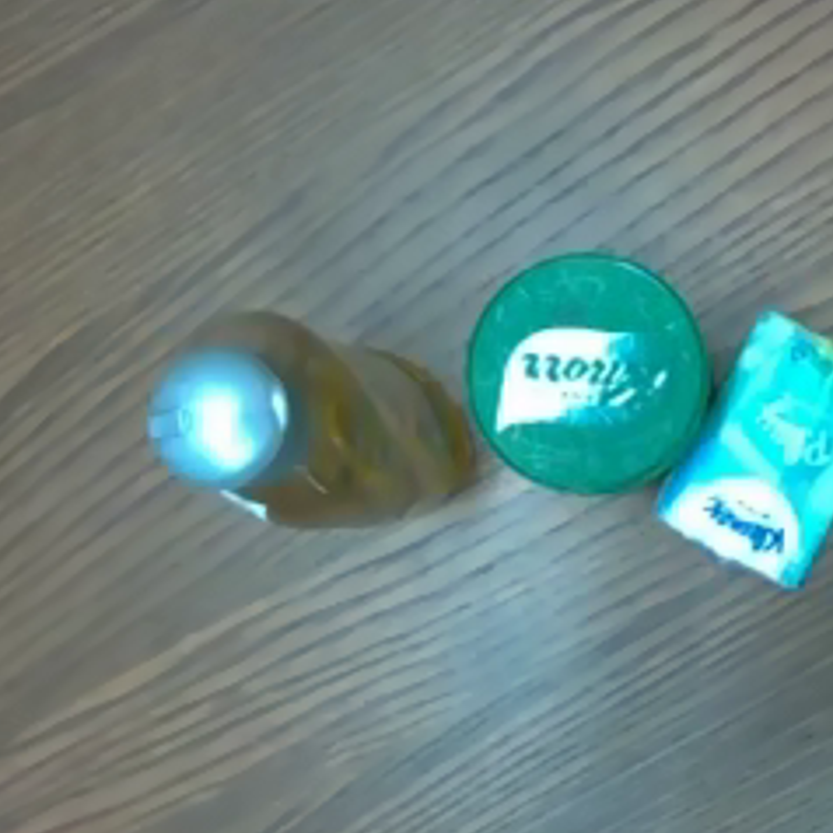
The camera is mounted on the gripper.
Question: If you cut out the bottle @ 302,421 and the green-lidded jar and pasted them in a row reversing their left-to-right order, which would be leftmost, the green-lidded jar or the bottle @ 302,421?
(a) the green-lidded jar
(b) the bottle
Answer: (a)

Question: To shift a zoomed-in viewing window from the bottle @ 302,421 over to the green-lidded jar, would the window move left or right?
(a) left
(b) right
Answer: (b)

